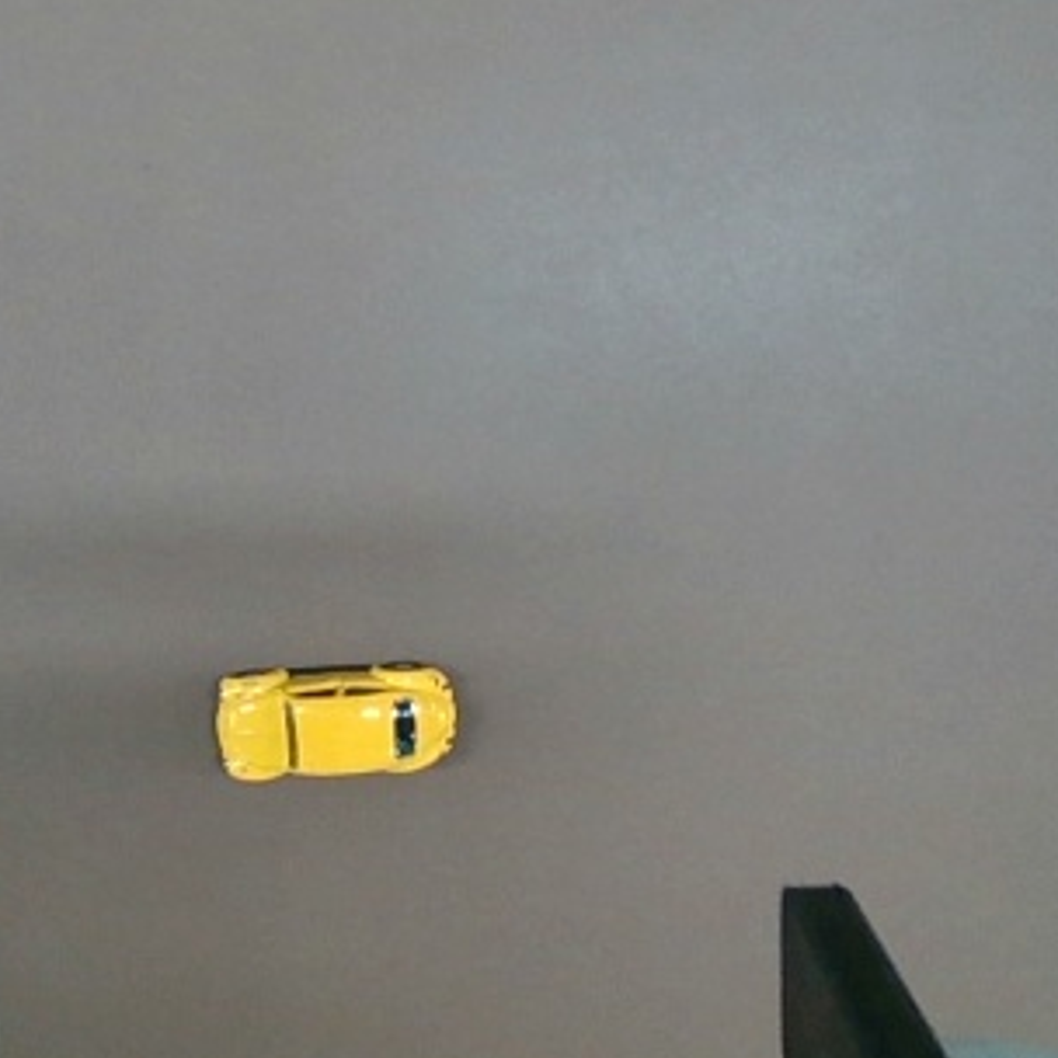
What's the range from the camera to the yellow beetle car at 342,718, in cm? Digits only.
57.9
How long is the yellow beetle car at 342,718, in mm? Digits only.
103
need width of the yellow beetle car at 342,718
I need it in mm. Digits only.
47
